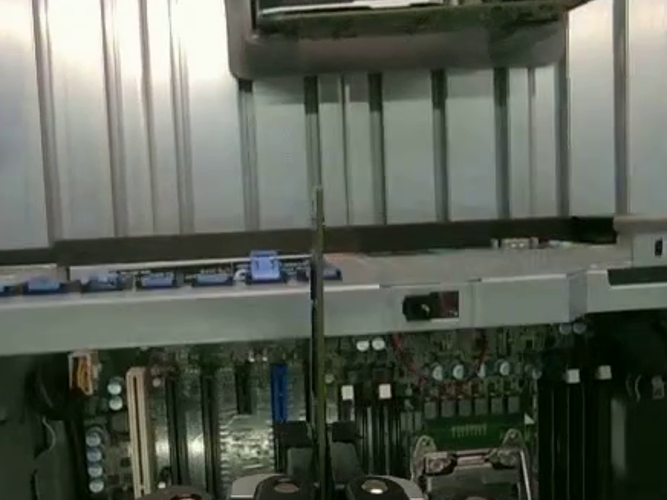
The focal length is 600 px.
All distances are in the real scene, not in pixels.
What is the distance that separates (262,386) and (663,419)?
0.228 metres

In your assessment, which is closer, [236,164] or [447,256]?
[447,256]

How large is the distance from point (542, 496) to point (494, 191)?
0.195m

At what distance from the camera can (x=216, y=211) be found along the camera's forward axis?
366 mm

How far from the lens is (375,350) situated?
367 millimetres

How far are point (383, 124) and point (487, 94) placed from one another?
70 millimetres

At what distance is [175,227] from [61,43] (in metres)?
0.127

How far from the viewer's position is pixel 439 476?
0.370m

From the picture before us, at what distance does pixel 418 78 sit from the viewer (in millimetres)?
382

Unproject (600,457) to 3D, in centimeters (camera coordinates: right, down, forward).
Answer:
(16.9, 13.2, 39.0)

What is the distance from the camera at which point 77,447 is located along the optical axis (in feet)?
1.110

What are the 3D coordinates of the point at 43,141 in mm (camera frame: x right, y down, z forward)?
(-172, -65, 347)

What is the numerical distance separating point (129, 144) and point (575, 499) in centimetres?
35.6

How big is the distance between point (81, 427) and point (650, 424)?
0.332 metres

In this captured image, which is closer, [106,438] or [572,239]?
[106,438]

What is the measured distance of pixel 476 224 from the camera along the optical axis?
372 mm

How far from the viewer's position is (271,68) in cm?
35.9

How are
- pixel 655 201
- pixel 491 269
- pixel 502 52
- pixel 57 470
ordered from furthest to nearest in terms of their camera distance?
pixel 655 201 → pixel 502 52 → pixel 57 470 → pixel 491 269

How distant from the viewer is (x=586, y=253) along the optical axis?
0.977 ft

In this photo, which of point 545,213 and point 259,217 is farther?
point 545,213

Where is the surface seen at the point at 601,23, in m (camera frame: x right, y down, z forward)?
(0.172, -0.146, 0.399)

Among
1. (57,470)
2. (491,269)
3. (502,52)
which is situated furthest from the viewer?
(502,52)

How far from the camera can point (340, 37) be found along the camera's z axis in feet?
1.171
